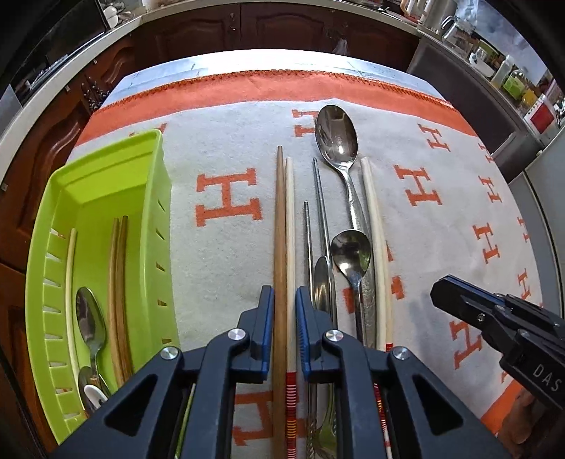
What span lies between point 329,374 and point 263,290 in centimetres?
6.0

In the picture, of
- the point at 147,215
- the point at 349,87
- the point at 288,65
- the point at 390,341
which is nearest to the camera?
the point at 147,215

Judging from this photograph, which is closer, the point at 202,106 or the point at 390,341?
the point at 390,341

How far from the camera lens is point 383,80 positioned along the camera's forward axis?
11.14 inches

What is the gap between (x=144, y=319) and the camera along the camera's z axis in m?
0.073

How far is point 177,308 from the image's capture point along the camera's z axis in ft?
0.385

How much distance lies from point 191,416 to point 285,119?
0.223 m

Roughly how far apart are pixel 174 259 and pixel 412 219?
18.6cm

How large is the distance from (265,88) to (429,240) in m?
0.237

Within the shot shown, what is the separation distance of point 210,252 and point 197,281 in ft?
0.068

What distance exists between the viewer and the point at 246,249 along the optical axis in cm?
13.8

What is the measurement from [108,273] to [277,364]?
0.127 meters

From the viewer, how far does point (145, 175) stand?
143 millimetres

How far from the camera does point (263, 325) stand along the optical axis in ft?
0.277

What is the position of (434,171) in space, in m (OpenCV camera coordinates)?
(0.167, -0.066, 0.192)

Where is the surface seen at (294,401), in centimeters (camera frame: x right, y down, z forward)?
(0.7, 9.5, 9.4)

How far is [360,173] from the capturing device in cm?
17.4

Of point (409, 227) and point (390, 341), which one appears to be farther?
point (409, 227)

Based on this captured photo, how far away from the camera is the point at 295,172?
0.167m

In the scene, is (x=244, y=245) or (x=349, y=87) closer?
(x=244, y=245)

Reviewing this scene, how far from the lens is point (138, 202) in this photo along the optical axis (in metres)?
0.142

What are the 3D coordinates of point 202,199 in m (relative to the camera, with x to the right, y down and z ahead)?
(-0.058, -0.022, 0.150)

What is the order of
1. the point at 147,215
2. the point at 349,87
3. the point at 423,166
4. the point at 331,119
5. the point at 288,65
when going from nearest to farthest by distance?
the point at 147,215 < the point at 331,119 < the point at 423,166 < the point at 349,87 < the point at 288,65
